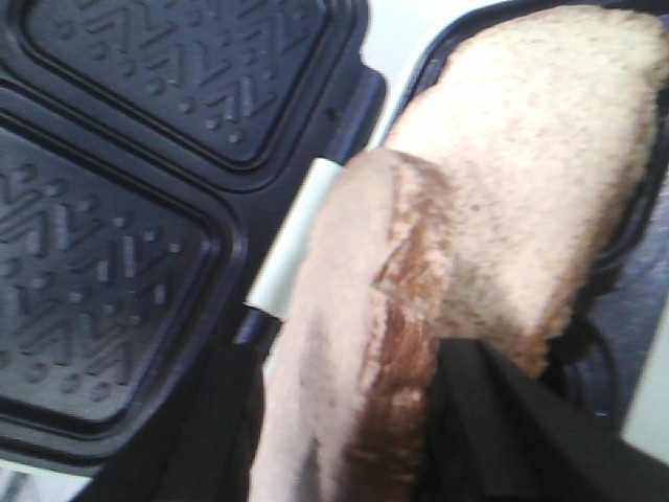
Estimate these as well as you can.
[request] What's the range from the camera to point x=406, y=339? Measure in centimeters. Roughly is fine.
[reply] around 10 cm
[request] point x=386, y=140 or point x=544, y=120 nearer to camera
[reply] point x=544, y=120
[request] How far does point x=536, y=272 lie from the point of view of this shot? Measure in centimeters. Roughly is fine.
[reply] around 14 cm
